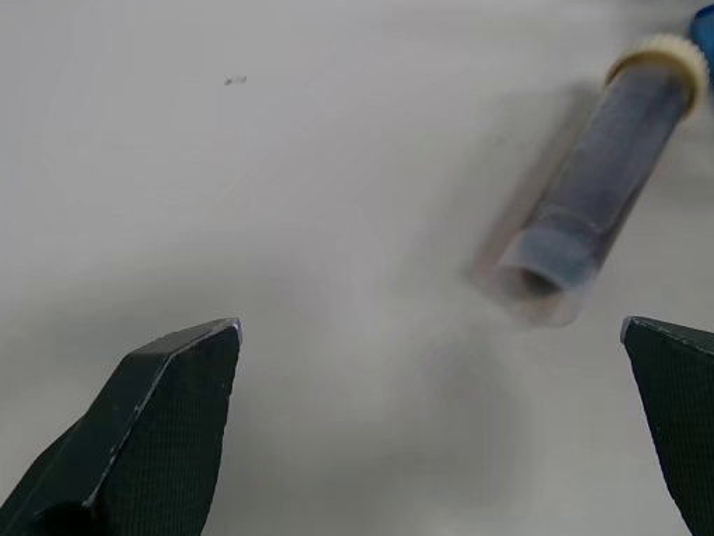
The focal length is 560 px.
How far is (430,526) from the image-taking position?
0.116 meters

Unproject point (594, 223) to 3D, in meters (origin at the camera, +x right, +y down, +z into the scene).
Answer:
(0.066, -0.013, 0.153)

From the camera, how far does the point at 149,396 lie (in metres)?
0.067

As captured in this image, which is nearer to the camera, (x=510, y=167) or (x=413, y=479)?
(x=413, y=479)

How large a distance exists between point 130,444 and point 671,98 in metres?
0.192

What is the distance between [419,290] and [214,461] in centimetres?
9.3

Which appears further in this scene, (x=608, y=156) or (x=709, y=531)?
(x=608, y=156)

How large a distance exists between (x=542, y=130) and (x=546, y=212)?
5.9 centimetres

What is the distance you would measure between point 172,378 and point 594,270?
4.73 inches

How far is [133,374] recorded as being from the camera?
0.072 meters

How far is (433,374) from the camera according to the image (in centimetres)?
14.7

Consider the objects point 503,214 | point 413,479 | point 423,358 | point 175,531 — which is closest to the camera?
point 175,531

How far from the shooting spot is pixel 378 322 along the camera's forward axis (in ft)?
0.521

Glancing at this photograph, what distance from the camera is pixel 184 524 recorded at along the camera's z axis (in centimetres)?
7.4

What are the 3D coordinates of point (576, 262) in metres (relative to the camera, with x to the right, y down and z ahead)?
(0.059, -0.002, 0.146)

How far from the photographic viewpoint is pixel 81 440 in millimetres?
63

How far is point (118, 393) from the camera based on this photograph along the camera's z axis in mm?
69

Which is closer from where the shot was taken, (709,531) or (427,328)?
(709,531)

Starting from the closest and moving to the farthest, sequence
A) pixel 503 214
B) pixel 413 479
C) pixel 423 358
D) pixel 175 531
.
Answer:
pixel 175 531 < pixel 413 479 < pixel 423 358 < pixel 503 214

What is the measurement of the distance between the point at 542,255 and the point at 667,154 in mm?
90

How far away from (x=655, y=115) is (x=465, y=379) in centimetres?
10.9

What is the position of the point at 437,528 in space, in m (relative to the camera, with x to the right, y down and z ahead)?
(0.017, 0.056, 0.116)

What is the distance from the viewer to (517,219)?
0.184 meters
